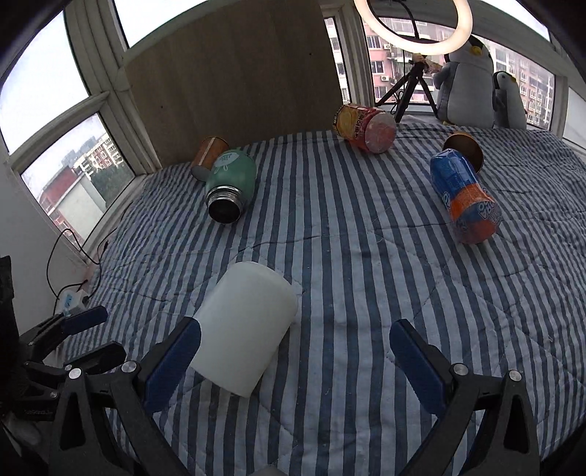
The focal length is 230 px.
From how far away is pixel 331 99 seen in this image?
1.373 feet

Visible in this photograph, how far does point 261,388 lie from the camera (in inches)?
6.59

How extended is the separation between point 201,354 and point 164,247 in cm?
25.5

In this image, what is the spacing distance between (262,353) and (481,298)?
21.0cm

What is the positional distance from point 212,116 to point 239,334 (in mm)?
542

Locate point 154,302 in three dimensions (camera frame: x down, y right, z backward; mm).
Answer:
(66, -188, -258)

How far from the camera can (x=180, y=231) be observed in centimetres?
34.2

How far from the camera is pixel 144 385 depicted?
0.054m

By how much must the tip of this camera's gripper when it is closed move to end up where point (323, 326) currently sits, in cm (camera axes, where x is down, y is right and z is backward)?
(2.8, 2.6, -6.4)

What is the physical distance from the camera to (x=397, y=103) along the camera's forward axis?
0.418m

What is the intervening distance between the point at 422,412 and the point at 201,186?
19.38 inches

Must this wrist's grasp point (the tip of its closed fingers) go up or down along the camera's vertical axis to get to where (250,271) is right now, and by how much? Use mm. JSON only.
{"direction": "up", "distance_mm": 23}

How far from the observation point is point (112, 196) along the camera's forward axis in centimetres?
53.0

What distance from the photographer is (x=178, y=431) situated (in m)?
0.148

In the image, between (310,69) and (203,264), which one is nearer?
(203,264)

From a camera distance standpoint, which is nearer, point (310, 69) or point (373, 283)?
point (373, 283)

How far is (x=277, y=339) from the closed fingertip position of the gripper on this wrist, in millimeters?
49

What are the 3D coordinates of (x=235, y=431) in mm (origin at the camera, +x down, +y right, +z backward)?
(152, -50, -145)

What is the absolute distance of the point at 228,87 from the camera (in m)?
0.412

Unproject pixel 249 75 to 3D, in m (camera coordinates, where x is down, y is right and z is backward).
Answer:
(-0.408, -0.102, -0.391)

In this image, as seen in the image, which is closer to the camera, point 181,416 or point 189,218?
point 181,416

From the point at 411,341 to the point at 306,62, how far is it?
0.535 meters

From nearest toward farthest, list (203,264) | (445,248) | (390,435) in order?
1. (390,435)
2. (445,248)
3. (203,264)

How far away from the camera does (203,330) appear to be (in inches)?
5.68

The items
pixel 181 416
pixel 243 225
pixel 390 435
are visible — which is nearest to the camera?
pixel 390 435

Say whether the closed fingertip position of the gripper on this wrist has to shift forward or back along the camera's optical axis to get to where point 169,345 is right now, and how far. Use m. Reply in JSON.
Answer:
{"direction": "back", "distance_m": 0.052}

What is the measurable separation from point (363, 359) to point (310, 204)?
0.211m
